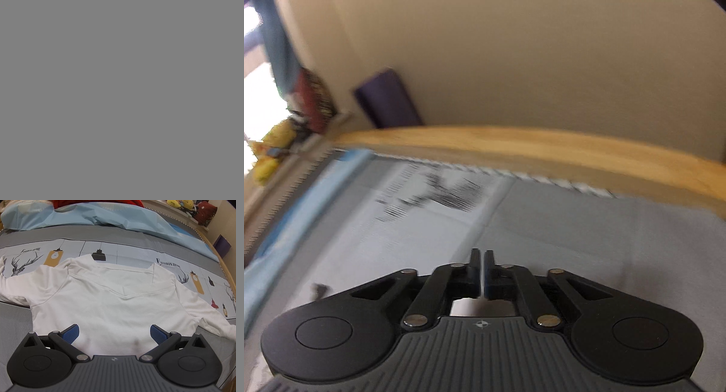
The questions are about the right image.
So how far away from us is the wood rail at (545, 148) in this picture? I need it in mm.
Roughly 328 millimeters from the viewpoint.
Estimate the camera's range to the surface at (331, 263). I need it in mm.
Somewhere near 380 millimeters.
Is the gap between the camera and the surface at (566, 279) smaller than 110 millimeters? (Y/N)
Y
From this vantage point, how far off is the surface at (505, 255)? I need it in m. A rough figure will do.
The depth is 0.27 meters.
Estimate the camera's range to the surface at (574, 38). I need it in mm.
I'd say 440 millimeters.
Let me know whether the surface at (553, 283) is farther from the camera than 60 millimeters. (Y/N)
Y
